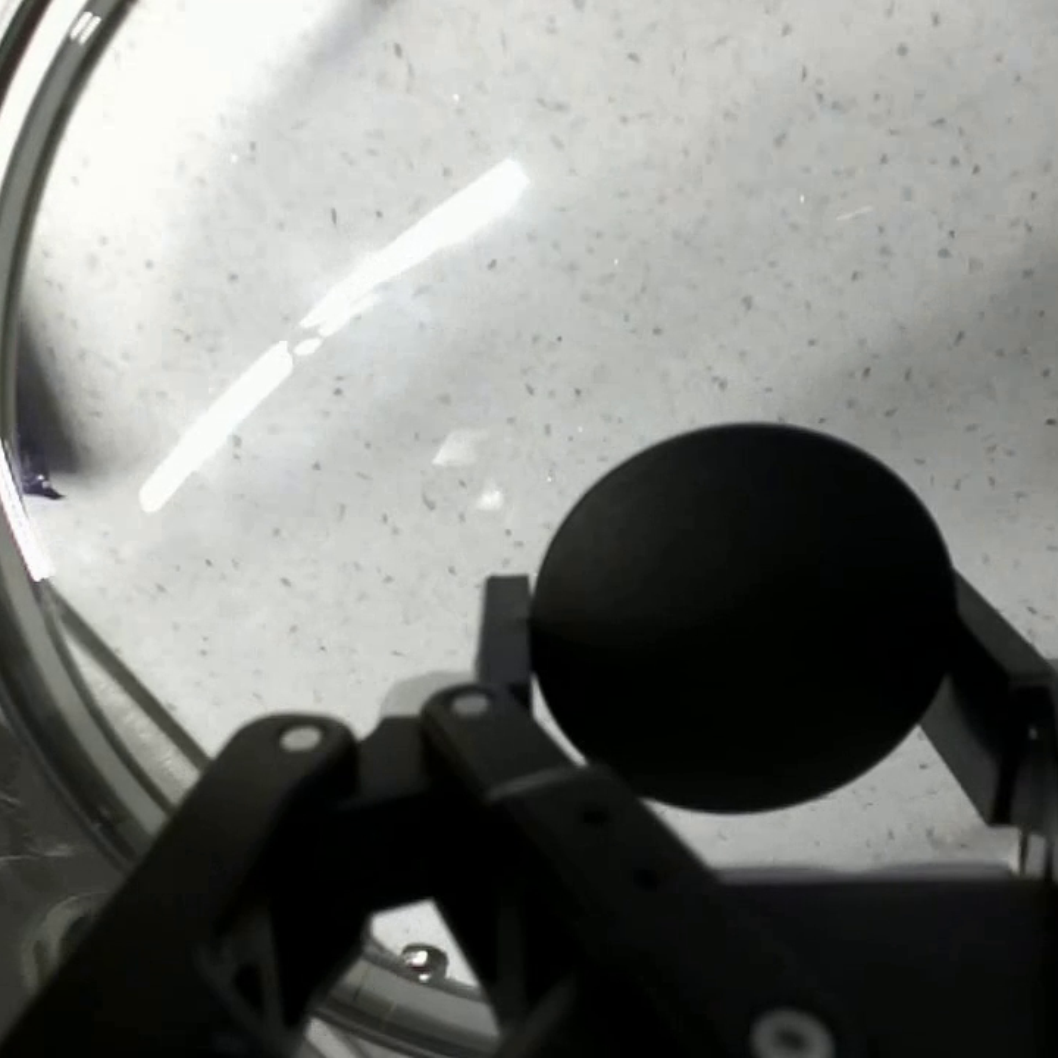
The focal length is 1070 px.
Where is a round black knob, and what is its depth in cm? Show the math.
Position in the image: (744, 616)
Endpoints: (646, 448), (840, 786)
Apparent size = sqrt((840 - 646)^2 + (786 - 448)^2) = 390 px
Real size: about 5.4 cm
Distance from the camera = focal length * real size / apparent size = 1070 * 5.4 / 390 = 14.8 cm
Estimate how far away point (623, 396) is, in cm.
26.7
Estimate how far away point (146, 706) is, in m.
0.316
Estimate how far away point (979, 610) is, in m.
0.148
